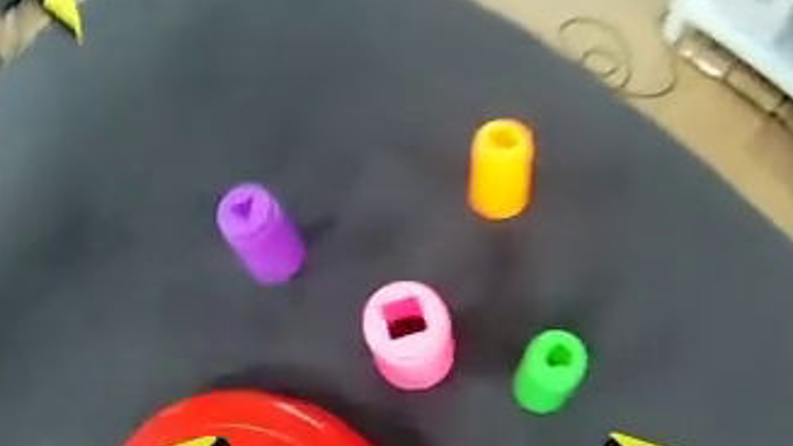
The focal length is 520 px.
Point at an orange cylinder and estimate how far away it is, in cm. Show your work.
Pixel: (500, 168)
Edge pixels: (469, 169), (532, 169)
Size in the image = 532 - 469 = 63 px
Real size: about 3.3 cm
Depth = focal length * real size / size in the image = 520 * 3.3 / 63 = 27.2 cm
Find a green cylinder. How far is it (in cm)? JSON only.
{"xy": [549, 372], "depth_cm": 20.8}
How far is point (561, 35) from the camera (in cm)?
146.1
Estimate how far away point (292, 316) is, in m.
0.271
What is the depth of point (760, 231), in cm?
27.3
